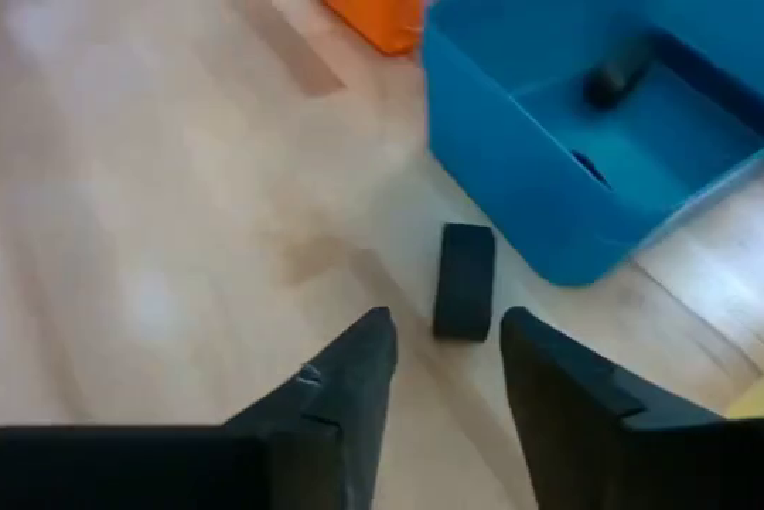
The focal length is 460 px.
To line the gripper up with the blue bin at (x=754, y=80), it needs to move 18 cm right.
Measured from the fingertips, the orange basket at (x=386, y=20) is 20 cm away.
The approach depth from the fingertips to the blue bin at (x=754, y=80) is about 17 cm.
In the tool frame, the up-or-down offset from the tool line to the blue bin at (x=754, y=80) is 6 cm up.
